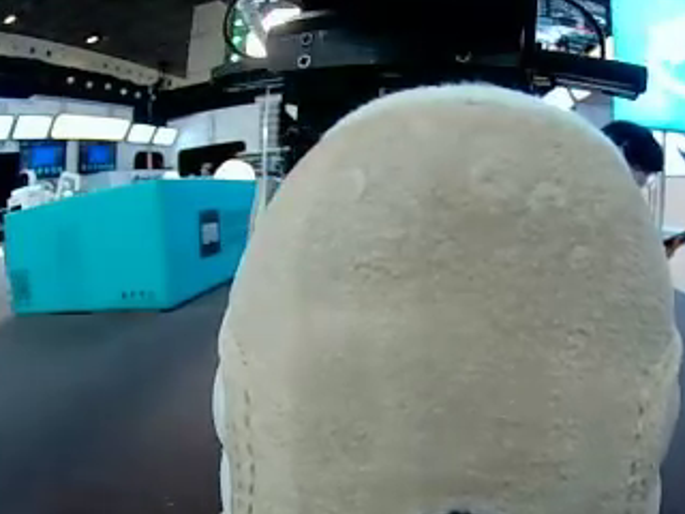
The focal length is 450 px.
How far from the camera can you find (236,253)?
24.82 inches

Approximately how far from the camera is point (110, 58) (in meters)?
5.655

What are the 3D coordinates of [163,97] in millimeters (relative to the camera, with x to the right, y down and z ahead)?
(-2617, -2365, 5898)

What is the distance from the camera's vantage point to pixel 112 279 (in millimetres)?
477

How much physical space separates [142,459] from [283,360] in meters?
0.176

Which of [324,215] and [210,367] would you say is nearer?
[324,215]

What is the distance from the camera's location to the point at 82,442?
0.202 metres

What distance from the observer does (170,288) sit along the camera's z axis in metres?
0.469

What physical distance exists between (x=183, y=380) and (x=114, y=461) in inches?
3.87

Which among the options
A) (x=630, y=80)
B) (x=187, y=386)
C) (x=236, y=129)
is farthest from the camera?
(x=236, y=129)

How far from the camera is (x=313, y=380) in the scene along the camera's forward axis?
0.056 meters

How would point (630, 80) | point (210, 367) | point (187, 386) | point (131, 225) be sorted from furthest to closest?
1. point (131, 225)
2. point (210, 367)
3. point (187, 386)
4. point (630, 80)

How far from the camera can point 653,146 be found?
1133 mm

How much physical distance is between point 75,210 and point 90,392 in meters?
0.293

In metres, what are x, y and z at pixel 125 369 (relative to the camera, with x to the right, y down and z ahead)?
(-0.166, 0.073, 0.306)

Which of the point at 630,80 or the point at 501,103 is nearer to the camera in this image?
the point at 501,103

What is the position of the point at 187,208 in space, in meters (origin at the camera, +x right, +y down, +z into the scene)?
(-0.180, -0.062, 0.505)

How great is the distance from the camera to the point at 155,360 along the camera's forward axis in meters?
0.320

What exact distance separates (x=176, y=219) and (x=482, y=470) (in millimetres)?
484

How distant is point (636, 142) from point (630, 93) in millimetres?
1353

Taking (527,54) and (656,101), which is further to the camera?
(656,101)

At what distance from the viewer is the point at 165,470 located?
0.179m

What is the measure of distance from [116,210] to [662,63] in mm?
1709
